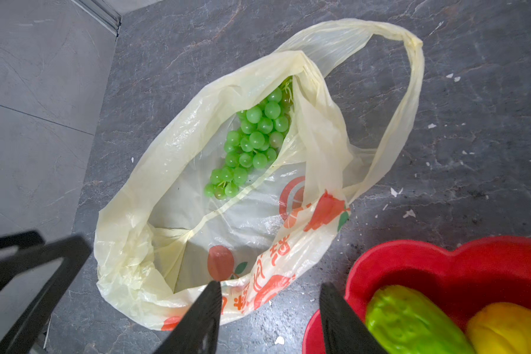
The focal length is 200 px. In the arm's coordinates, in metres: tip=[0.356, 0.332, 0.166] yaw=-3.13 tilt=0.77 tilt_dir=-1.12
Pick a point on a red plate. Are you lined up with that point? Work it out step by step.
Red plate: at (502, 268)
Spot straight below the gripper: (304, 261)
Error right in the picture ≈ 0.145 m
Error up in the picture ≈ -0.005 m
Picture right, in the arm's axes = (cos(yaw), sin(yaw)) = (cos(-3.13), sin(-3.13)) = (-1.000, -0.012)
Picture up, in the arm's axes = (-sin(yaw), cos(yaw)) = (0.012, -1.000)
Move = error right * picture right + error up * picture up = 0.145 * (-1.000, -0.012) + (-0.005) * (0.012, -1.000) = (-0.145, 0.003) m
New position = tip + move = (0.356, 0.332) + (-0.145, 0.003) = (0.211, 0.335) m
Distance to move = sqrt((-0.145)^2 + 0.003^2) = 0.145 m
Lined up (within 0.02 m)? 0.145 >= 0.02, so no
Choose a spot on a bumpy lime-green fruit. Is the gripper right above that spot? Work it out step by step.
Bumpy lime-green fruit: at (410, 326)
Spot straight below the gripper: (304, 261)
Error right in the picture ≈ 0.074 m
Error up in the picture ≈ -0.042 m
Picture right, in the arm's axes = (cos(yaw), sin(yaw)) = (cos(-3.13), sin(-3.13)) = (-1.000, -0.012)
Picture up, in the arm's axes = (-sin(yaw), cos(yaw)) = (0.012, -1.000)
Move = error right * picture right + error up * picture up = 0.074 * (-1.000, -0.012) + (-0.042) * (0.012, -1.000) = (-0.075, 0.041) m
New position = tip + move = (0.356, 0.332) + (-0.075, 0.041) = (0.281, 0.373) m
Distance to move = sqrt((-0.075)^2 + 0.041^2) = 0.085 m
Lined up (within 0.02 m)? 0.085 >= 0.02, so no
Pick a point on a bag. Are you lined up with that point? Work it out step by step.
Bag: at (174, 239)
Spot straight below the gripper: (304, 261)
Error right in the picture ≈ -0.216 m
Error up in the picture ≈ 0.009 m
Picture right, in the arm's axes = (cos(yaw), sin(yaw)) = (cos(-3.13), sin(-3.13)) = (-1.000, -0.012)
Picture up, in the arm's axes = (-sin(yaw), cos(yaw)) = (0.012, -1.000)
Move = error right * picture right + error up * picture up = -0.216 * (-1.000, -0.012) + 0.009 * (0.012, -1.000) = (0.216, -0.006) m
New position = tip + move = (0.356, 0.332) + (0.216, -0.006) = (0.572, 0.326) m
Distance to move = sqrt(0.216^2 + (-0.006)^2) = 0.216 m
Lined up (within 0.02 m)? 0.216 >= 0.02, so no
